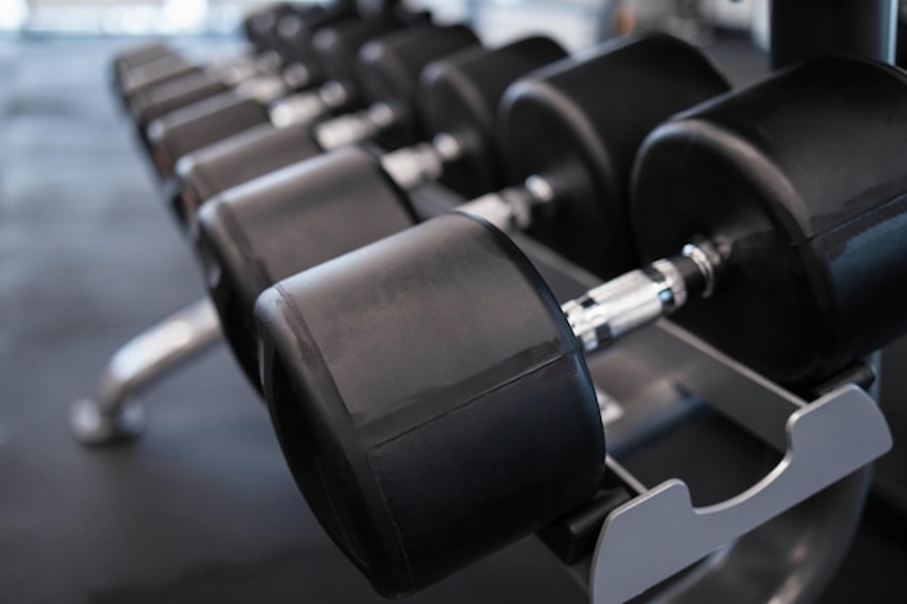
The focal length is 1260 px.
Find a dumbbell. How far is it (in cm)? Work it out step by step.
Pixel: (378, 200)
Edges: (205, 265), (722, 78)
Size in the image = √((722 - 205)² + (265 - 78)²) = 550 px
Real size ≈ 35.0 cm
Depth = focal length · real size / size in the image = 1260 · 35.0 / 550 = 80.2 cm
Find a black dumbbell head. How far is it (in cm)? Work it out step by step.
Pixel: (431, 400)
Edges: (367, 246), (488, 551)
Size in the image = √((488 - 367)² + (551 - 246)²) = 328 px
Real size ≈ 15.7 cm
Depth = focal length · real size / size in the image = 1260 · 15.7 / 328 = 60.3 cm
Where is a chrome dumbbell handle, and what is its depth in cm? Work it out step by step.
Pixel: (642, 296)
Edges: (573, 329), (720, 257)
Size in the image = √((720 - 573)² + (329 - 257)²) = 164 px
Real size ≈ 9.1 cm
Depth = focal length · real size / size in the image = 1260 · 9.1 / 164 = 69.9 cm
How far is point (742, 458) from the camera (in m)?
0.814
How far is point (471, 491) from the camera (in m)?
0.596
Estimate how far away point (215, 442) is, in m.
1.057
